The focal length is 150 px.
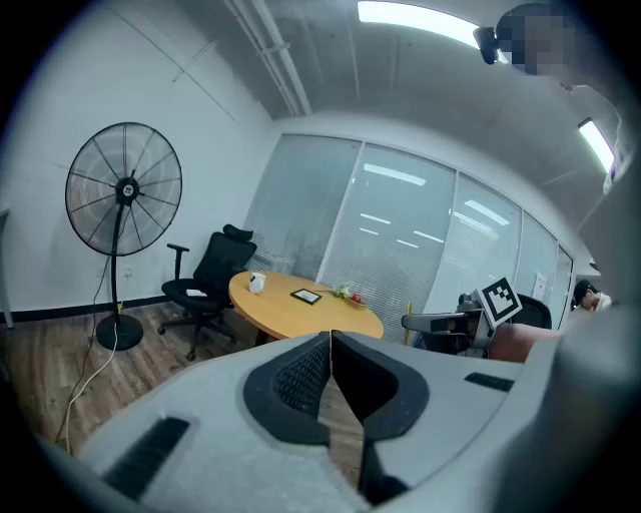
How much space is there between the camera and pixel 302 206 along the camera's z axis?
152.2 cm

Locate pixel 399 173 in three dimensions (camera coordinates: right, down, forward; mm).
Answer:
(754, -836, 1323)

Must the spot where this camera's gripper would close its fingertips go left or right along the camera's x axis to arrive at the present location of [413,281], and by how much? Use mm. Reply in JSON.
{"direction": "right", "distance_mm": 806}

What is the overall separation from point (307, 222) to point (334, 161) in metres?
0.73

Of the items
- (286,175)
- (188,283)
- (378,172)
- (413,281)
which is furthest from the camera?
(286,175)

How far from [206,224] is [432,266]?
2255mm

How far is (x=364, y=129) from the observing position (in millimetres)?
1405

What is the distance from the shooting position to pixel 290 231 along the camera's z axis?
5.044 ft

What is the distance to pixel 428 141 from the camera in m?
1.25

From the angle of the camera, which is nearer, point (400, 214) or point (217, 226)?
point (400, 214)

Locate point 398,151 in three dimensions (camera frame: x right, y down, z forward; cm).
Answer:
(78.7, -111.9, 132.8)

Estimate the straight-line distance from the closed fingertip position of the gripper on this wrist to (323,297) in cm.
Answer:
95.5

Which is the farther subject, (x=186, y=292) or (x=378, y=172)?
(x=378, y=172)

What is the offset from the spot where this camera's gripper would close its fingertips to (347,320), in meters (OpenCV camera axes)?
(0.117, 0.292, 0.673)

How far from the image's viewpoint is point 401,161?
1.32m

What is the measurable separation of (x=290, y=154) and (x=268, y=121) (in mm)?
685

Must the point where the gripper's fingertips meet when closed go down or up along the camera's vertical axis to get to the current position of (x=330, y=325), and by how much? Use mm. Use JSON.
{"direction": "down", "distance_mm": 263}

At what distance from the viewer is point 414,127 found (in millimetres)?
1282

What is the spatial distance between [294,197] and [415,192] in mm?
1228

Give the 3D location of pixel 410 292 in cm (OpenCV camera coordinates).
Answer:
(78.8, 32.4, 126.2)

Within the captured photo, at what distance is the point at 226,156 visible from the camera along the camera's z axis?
1277 mm

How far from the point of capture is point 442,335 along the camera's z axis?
19.3 centimetres

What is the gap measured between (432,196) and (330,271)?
125.2cm

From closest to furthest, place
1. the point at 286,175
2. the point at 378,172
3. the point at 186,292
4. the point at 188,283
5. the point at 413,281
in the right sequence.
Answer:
1. the point at 186,292
2. the point at 188,283
3. the point at 413,281
4. the point at 378,172
5. the point at 286,175

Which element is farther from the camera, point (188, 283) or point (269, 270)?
point (269, 270)

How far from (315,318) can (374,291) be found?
0.81m

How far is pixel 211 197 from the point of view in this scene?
4.239 feet
